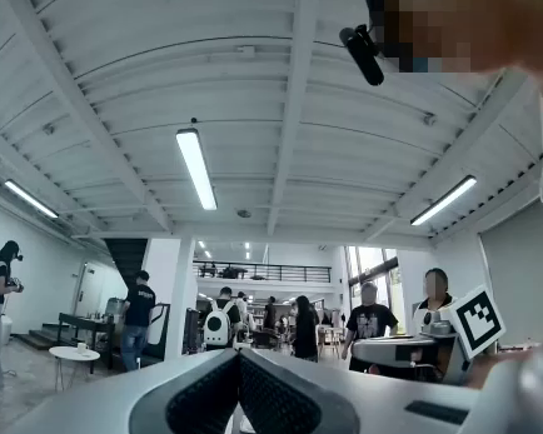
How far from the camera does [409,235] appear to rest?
3.614 metres

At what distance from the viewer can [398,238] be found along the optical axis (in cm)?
355.3

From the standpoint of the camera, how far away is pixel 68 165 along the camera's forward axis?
5.665ft

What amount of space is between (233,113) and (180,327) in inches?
119.20

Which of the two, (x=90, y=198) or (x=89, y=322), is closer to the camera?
(x=89, y=322)

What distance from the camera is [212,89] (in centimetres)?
143.6

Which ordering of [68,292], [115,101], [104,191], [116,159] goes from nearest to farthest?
[115,101]
[116,159]
[104,191]
[68,292]

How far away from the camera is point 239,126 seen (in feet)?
5.868

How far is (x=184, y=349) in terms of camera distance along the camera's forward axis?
2.771 meters

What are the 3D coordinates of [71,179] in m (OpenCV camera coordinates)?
(-2.945, -0.753, 1.948)

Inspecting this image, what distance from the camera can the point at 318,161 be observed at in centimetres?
221.3

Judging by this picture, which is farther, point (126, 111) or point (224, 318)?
point (224, 318)

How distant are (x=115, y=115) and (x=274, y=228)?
282.6cm

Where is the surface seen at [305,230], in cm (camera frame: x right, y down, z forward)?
(62.5, 24.0, 346.3)

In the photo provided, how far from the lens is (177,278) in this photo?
2.796 metres

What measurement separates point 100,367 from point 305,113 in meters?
4.521

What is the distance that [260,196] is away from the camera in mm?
2777

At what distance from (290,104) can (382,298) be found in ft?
16.237

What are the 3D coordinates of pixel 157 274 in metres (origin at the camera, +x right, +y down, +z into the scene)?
(-2.218, 1.075, 3.116)

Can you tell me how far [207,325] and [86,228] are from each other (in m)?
3.812

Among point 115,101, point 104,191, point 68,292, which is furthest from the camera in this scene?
point 68,292

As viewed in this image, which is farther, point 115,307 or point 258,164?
point 115,307

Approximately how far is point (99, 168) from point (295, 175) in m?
2.605
